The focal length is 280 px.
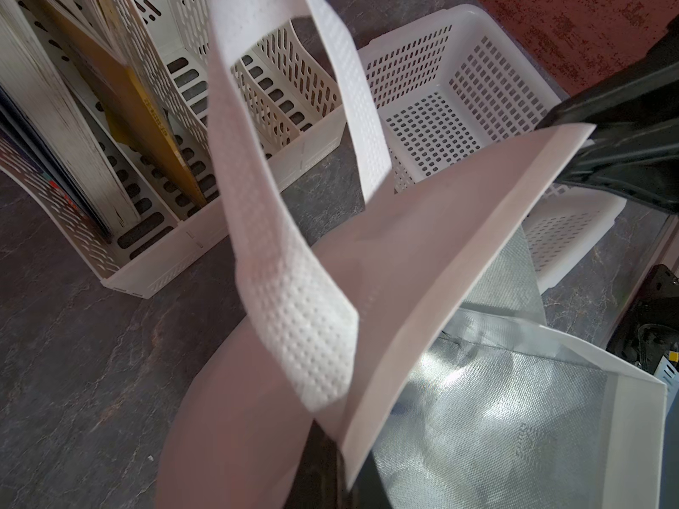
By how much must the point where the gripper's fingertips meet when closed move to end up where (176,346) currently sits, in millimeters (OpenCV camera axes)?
(-188, 50, 234)

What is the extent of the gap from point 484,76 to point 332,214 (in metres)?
0.312

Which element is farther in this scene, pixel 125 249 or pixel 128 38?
pixel 125 249

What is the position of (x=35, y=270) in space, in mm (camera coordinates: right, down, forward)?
(-345, 17, 319)

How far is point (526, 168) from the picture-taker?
0.089 meters

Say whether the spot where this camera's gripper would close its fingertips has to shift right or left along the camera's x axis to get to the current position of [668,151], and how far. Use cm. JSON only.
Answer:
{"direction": "right", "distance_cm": 11.5}

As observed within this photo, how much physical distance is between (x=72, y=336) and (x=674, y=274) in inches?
34.95

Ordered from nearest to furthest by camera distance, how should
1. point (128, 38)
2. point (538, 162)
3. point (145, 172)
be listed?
point (538, 162) → point (128, 38) → point (145, 172)

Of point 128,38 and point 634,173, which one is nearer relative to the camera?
point 634,173

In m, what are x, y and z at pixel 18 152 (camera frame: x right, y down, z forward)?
(-0.231, -0.068, 0.202)

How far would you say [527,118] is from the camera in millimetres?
425

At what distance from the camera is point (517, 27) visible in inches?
24.58

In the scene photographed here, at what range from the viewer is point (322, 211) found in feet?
1.333

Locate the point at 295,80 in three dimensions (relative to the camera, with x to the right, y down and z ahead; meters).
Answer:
(-0.065, -0.236, 0.412)

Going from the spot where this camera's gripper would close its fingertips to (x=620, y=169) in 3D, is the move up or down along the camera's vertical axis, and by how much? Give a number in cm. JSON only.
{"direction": "up", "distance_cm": 8.3}

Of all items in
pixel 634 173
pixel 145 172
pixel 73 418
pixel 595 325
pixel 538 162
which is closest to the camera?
pixel 538 162

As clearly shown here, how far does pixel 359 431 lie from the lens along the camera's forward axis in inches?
2.54

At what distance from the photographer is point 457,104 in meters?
0.487

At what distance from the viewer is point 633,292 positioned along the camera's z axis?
1.582ft

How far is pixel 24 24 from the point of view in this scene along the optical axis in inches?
6.22

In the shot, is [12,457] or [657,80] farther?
[12,457]

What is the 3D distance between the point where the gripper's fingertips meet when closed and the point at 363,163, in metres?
0.085

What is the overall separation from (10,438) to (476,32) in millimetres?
729

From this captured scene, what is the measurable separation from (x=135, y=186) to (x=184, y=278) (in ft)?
0.420

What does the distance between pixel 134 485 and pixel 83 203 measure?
0.889 feet

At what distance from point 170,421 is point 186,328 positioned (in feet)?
0.306

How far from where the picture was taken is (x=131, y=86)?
16.7 cm
